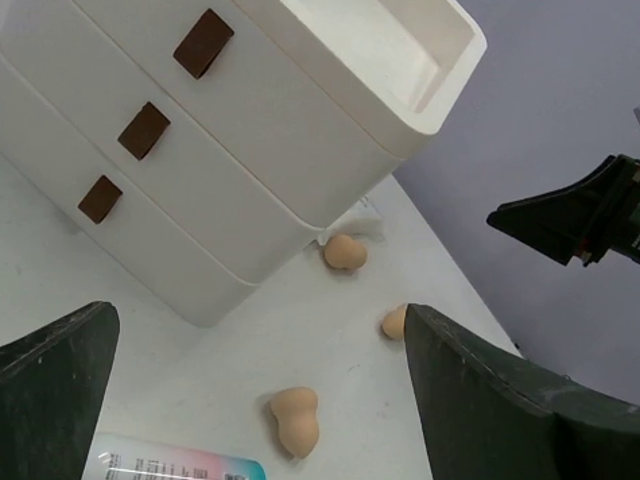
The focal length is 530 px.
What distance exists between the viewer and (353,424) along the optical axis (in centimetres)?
50.0

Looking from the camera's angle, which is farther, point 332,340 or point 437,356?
point 332,340

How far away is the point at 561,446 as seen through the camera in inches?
2.67

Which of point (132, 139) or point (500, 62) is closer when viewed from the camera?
point (132, 139)

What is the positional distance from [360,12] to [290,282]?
0.271m

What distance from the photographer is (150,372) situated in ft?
1.279

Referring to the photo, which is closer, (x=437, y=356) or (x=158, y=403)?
(x=437, y=356)

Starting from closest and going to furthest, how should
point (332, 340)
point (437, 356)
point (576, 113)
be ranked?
point (437, 356), point (332, 340), point (576, 113)

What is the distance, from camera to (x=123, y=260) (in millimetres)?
423

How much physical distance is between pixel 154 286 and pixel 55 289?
0.255 feet

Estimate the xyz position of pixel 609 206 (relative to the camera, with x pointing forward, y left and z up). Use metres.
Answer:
(0.458, -0.240, 0.027)

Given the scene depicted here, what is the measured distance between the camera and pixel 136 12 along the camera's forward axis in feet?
1.022

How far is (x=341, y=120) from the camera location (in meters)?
0.314

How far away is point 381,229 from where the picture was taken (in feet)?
2.309

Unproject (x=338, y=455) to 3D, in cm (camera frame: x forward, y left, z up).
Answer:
(46.5, -1.6, -19.1)

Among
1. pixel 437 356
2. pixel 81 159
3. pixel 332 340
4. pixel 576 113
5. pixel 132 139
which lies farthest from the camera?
pixel 576 113

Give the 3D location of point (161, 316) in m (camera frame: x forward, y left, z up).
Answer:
(0.425, 0.131, -0.063)

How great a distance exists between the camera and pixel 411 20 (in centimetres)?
44.4

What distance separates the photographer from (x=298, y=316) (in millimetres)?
533

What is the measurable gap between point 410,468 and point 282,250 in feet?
0.929

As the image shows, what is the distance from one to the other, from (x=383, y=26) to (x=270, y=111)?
0.142 metres

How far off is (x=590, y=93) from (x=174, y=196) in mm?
627

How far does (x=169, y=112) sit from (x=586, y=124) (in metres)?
0.632
